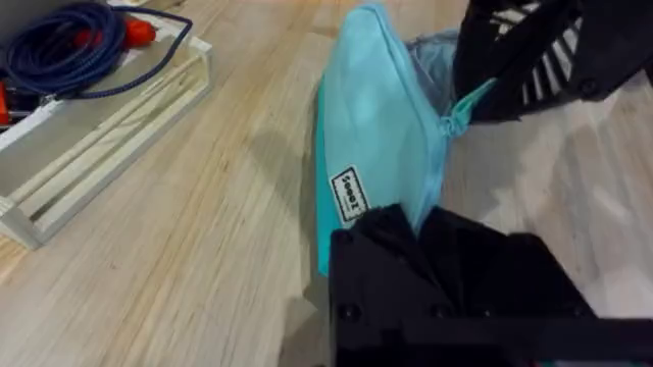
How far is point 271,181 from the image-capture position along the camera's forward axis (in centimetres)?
28.2

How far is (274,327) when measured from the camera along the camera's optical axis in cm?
22.3

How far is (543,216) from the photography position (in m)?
0.312

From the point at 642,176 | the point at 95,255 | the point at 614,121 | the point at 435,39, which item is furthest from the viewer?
the point at 614,121

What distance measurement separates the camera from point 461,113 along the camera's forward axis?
199 mm

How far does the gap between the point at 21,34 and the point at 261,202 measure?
196mm

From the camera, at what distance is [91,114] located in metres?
0.256

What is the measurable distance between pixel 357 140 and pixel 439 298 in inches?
4.37

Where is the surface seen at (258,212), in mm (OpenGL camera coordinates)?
(-46, -18, -265)

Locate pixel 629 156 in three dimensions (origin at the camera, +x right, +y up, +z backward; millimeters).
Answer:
(313, 32, -381)

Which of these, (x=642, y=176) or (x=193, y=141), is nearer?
(x=193, y=141)

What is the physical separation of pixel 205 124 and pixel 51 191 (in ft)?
0.375

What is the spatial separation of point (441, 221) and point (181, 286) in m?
0.158

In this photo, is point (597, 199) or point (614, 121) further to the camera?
point (614, 121)

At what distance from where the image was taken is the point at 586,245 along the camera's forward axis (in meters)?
0.304

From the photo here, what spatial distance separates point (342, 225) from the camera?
8.86 inches

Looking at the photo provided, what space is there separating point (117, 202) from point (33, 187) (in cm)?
4.8

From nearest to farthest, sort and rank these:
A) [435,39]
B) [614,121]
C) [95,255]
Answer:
[95,255], [435,39], [614,121]

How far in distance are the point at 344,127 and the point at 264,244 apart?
9.5 cm

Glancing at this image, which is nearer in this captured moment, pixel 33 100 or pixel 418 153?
pixel 418 153

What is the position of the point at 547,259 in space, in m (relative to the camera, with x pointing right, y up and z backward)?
(0.090, -0.029, -0.149)

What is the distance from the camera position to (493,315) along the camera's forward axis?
0.127 meters

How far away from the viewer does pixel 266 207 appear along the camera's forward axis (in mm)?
268
